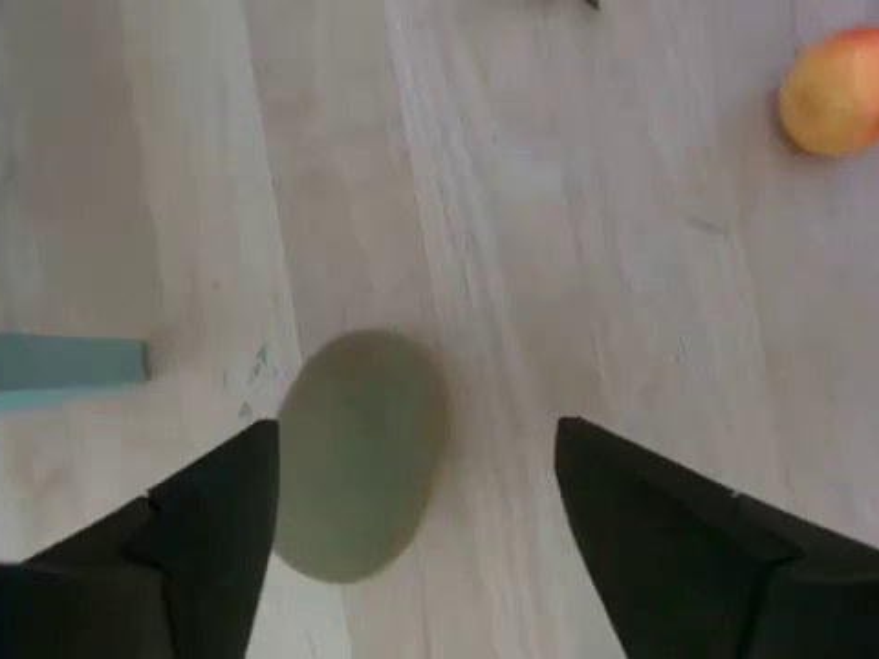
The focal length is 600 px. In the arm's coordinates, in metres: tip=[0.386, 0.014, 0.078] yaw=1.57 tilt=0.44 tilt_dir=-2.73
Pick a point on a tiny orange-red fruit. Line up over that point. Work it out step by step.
Tiny orange-red fruit: pixel (854, 90)
Spot straight below the gripper: (436, 414)
Gap right in the image ≈ 0.105 m
Gap up in the image ≈ 0.082 m
Image right, in the arm's axes = (cos(yaw), sin(yaw)) = (cos(1.57), sin(1.57)) = (0.001, 1.000)
Image up, in the arm's axes = (-sin(yaw), cos(yaw)) = (-1.000, 0.001)
Move = gap right × image right + gap up × image up = 0.105 × (0.001, 1.000) + 0.082 × (-1.000, 0.001) = (-0.082, 0.105) m
Target = tip + move = (0.386, 0.014) + (-0.082, 0.105) = (0.304, 0.119) m
Length of the move = √((-0.082)² + 0.105²) = 0.133 m
Lined up before moving (within 0.02 m)? 0.133 ≥ 0.02, so no
